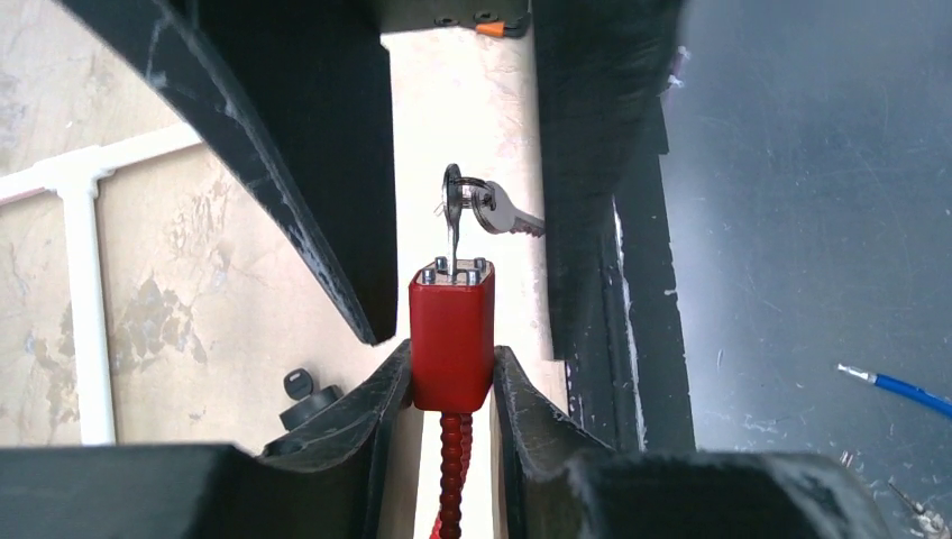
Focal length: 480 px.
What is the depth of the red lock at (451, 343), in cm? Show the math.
Real size ≈ 3.0 cm
Endpoints: (450, 412), (452, 279)
Size in pixels = sqrt((452 - 450)^2 + (412 - 279)^2) = 133 px
Distance from the camera = focal length * real size / size in pixels = 480 * 3.0 / 133 = 10.8 cm
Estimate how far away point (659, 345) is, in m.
0.455
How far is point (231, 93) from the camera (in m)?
0.076
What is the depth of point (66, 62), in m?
0.589
